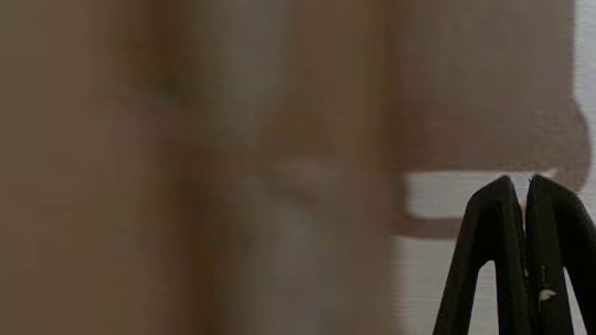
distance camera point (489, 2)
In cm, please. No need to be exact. 19 cm
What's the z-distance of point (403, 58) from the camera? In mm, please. 206 mm
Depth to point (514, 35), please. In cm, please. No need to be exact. 20 cm
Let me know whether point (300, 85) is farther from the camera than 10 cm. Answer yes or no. Yes
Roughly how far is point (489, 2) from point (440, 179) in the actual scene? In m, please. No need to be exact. 0.05 m
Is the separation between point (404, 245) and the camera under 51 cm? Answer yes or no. Yes
